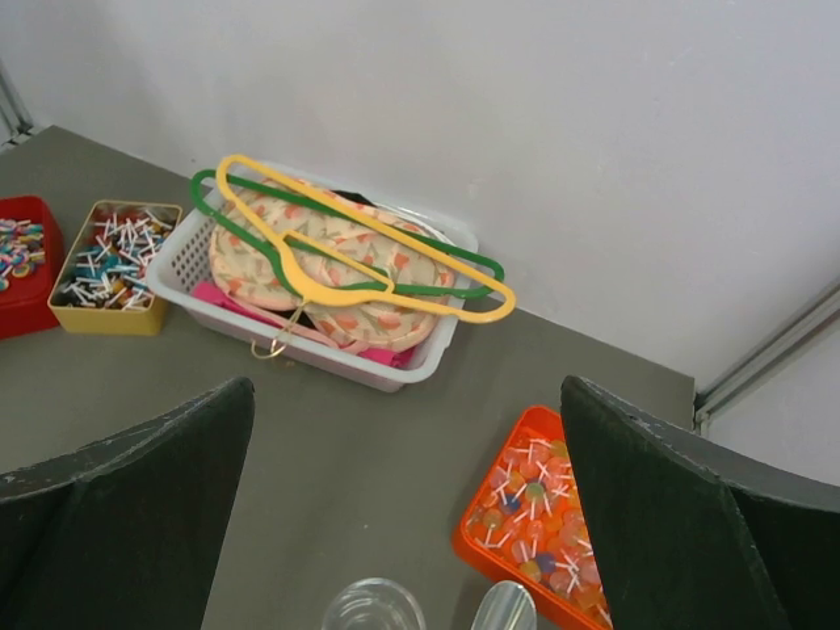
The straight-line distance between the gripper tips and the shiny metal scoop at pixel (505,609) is 41 cm.
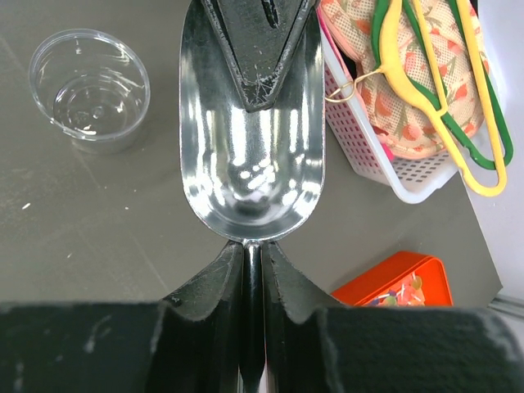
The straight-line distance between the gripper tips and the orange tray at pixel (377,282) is 36 cm.
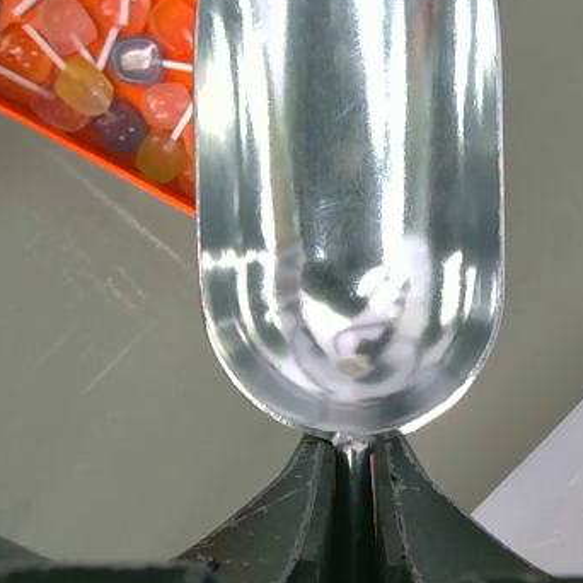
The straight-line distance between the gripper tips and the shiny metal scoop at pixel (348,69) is 8 cm.
